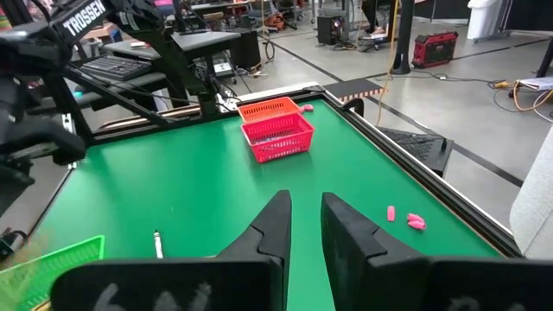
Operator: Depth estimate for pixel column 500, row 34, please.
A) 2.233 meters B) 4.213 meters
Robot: B
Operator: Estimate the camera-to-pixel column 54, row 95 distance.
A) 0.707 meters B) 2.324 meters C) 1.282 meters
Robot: A
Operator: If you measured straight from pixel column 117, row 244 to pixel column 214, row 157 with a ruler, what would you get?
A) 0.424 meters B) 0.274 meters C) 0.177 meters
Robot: B
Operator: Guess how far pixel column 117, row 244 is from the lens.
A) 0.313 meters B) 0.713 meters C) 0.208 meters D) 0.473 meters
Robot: D
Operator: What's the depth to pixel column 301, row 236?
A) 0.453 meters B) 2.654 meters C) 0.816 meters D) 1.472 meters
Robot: A
